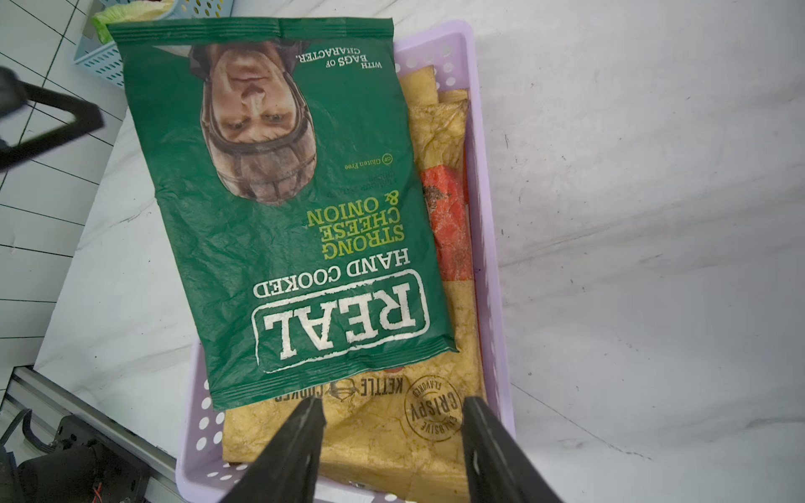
what in-plane offset gets the end effector aligned with the basket seen at (442,47) in the wrist cam view
I need it in mm.
Answer:
right: 40 millimeters; up: 125 millimeters
Tell me how much farther the gripper must advance to line up with the basket seen at (442,47). I need it in mm.
Answer:
about 219 millimeters
If we only count the gripper's forward direction, how far is the dark green bag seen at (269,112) from the fingertips in mm?
Answer:
about 157 millimeters
Compared with the jaws, is the dark green bag on the left or the right?
Answer:
left
From what the wrist cam shows, up or down to be dead-on the dark green bag?
Answer:
up
